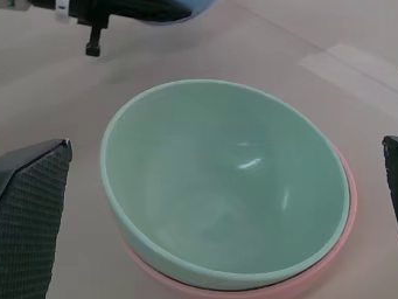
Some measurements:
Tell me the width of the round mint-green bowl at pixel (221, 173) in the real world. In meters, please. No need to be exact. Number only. 0.13
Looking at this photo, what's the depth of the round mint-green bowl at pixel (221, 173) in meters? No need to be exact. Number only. 0.29
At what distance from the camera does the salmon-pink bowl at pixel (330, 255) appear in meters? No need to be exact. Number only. 0.22
